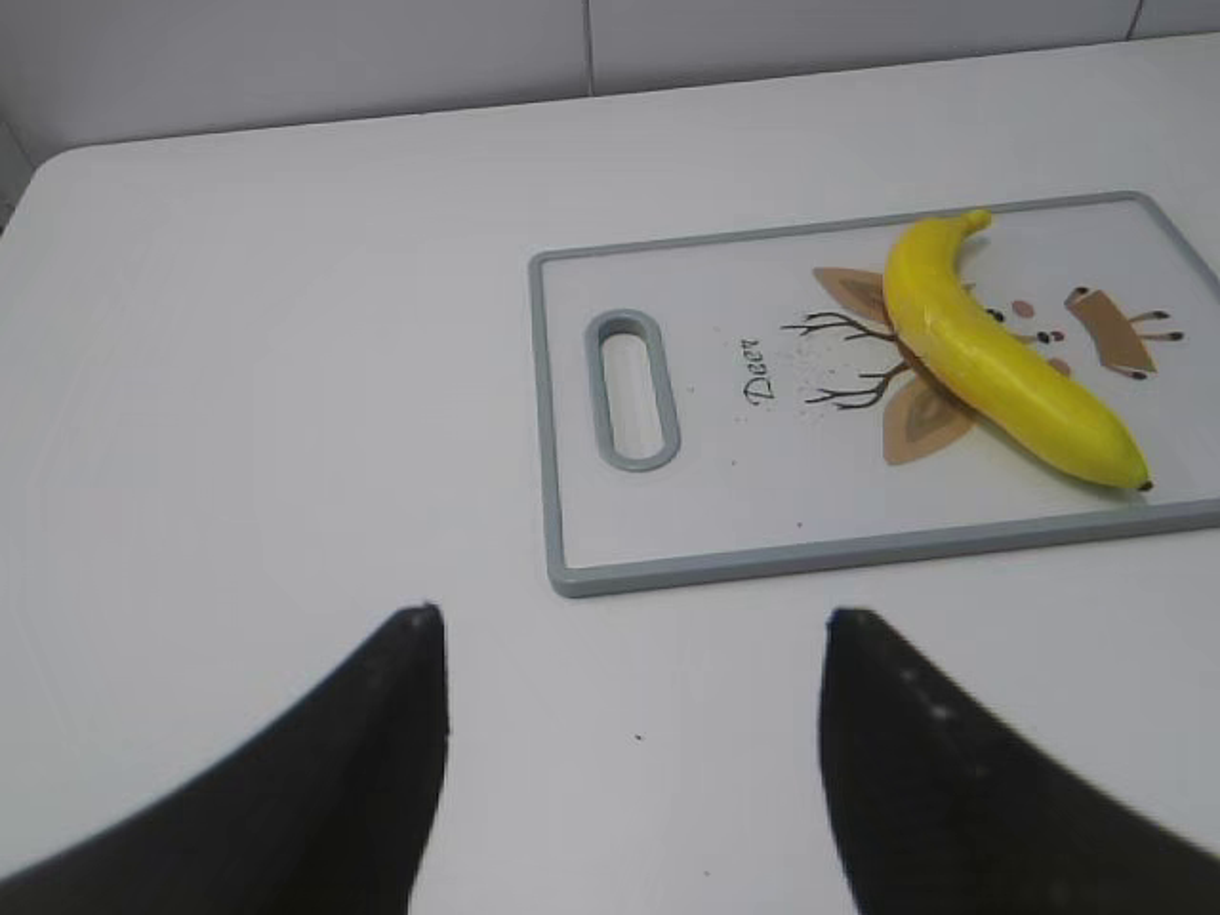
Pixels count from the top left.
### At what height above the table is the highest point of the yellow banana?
Its top is 0.038 m up.

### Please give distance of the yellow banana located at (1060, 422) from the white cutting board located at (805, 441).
The distance is about 0.108 m.

